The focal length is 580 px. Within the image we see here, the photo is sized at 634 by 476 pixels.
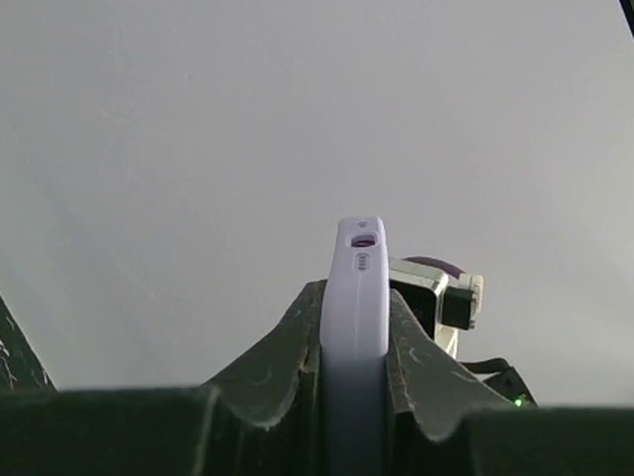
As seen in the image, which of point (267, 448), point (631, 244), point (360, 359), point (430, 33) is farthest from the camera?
point (631, 244)

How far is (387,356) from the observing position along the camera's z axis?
0.097 meters

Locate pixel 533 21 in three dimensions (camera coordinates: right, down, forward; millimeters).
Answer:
(305, -305, 786)

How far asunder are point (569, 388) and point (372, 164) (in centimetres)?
47.0

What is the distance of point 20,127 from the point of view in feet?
2.687

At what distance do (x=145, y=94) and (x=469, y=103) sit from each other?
45.2 centimetres

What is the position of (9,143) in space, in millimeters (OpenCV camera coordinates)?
(-419, -130, 822)

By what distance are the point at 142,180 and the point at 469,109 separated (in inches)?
18.61

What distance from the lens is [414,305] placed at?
1.054ft

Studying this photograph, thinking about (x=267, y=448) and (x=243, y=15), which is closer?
(x=267, y=448)

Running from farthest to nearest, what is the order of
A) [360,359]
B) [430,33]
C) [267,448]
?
[430,33], [360,359], [267,448]

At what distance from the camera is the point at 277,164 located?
826 millimetres

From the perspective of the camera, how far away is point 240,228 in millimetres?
843

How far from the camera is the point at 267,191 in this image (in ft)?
2.733

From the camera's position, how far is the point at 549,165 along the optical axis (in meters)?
0.822

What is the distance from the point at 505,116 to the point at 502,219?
14.9 centimetres

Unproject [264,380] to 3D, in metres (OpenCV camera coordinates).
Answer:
(-0.008, 0.021, 0.087)

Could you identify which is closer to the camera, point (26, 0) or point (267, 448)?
point (267, 448)

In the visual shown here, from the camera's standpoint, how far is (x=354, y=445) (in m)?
0.100

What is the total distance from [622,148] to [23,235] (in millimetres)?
871

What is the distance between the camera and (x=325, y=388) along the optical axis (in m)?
0.101

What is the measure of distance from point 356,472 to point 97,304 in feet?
2.715

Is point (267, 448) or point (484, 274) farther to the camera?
point (484, 274)
